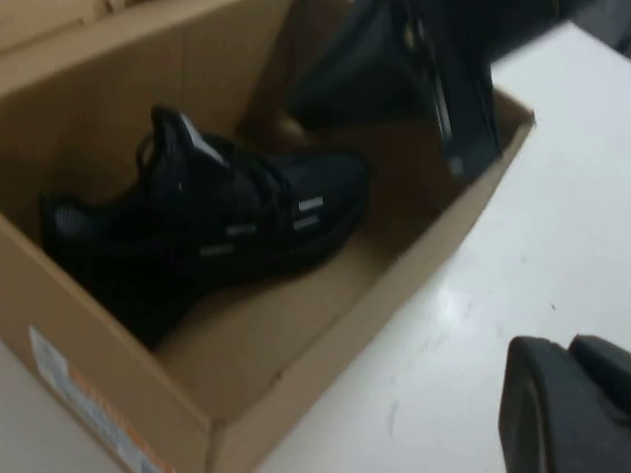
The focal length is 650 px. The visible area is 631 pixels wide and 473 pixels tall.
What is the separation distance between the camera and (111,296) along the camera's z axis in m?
0.375

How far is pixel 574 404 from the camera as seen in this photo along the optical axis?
0.085 m

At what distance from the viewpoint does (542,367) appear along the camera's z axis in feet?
0.315

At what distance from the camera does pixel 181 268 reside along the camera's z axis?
404 mm

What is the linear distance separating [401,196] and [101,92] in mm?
254

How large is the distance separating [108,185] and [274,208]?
0.124m

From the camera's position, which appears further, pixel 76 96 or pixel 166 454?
pixel 76 96

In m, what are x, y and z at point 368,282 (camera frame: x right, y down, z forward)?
(0.039, 0.034, 0.482)

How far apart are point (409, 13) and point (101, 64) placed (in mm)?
194

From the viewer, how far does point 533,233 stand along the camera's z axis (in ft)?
1.844

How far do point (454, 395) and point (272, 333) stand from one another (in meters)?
0.130

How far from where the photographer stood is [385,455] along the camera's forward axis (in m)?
0.404

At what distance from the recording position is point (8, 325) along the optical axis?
0.362 m

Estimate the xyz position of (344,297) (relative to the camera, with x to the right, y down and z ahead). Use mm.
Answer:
(21, 44, 469)

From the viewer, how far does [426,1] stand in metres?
0.306

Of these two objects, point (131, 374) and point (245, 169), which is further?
point (245, 169)
